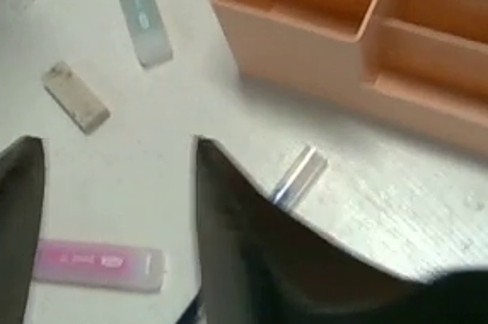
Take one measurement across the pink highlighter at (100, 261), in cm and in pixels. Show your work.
Physical size ≈ 2.5 cm
Edge pixels: (98, 288), (102, 243)
Apparent size = √((102 - 98)² + (288 - 243)²) = 45 px
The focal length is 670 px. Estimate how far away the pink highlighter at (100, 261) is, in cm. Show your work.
Distance = focal length × physical size / apparent size = 670 × 2.5 / 45 = 37.2 cm
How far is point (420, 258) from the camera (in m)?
0.347
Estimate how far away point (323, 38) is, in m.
0.331
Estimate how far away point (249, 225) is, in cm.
9.5
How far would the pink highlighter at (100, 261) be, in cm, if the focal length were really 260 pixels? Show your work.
Distance = focal length × physical size / apparent size = 260 × 2.5 / 45 = 14.4 cm
